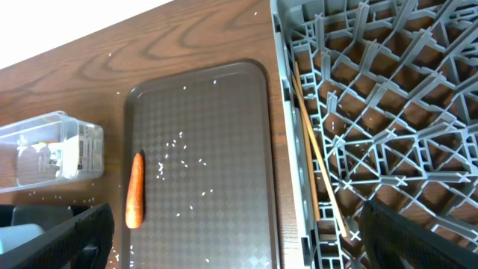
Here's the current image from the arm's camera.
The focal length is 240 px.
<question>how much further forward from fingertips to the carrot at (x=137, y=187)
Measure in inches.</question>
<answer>11.6in</answer>
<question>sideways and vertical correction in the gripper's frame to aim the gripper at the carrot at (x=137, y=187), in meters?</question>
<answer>0.188m to the left, 0.210m down</answer>
